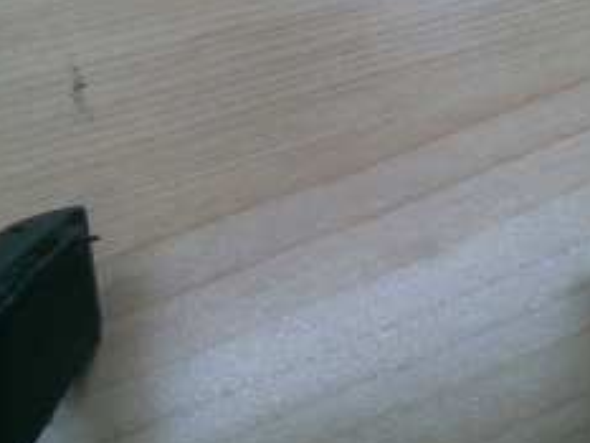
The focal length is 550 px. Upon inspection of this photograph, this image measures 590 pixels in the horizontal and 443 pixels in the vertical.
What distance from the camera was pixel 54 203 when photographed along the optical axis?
4.30 inches

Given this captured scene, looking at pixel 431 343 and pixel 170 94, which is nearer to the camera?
pixel 431 343

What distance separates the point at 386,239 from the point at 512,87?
0.046 meters

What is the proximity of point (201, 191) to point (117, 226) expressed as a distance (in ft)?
0.057

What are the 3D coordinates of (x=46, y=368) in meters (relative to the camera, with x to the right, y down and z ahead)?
(-0.032, 0.019, 0.073)

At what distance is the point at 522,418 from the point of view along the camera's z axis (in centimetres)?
9.1

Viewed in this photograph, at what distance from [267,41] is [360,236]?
5.1 centimetres

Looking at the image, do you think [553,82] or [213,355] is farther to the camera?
[553,82]

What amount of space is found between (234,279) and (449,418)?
0.144 feet

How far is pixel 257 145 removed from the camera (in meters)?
0.113

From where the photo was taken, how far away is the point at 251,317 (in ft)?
0.325

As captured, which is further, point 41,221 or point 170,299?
point 170,299

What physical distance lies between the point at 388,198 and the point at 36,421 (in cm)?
6.9

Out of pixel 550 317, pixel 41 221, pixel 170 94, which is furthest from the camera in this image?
pixel 170 94

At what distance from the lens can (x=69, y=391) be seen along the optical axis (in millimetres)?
95

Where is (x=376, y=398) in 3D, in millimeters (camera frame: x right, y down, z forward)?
(14, 30, 93)

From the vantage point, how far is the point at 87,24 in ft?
0.418

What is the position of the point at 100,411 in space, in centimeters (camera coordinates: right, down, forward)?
(-3.2, 3.2, 9.4)

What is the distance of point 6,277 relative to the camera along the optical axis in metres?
0.066

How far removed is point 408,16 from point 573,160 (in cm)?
4.9

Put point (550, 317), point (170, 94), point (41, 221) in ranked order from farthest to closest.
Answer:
point (170, 94), point (550, 317), point (41, 221)

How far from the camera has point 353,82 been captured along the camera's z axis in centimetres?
11.8

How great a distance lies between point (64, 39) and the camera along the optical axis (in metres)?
0.126
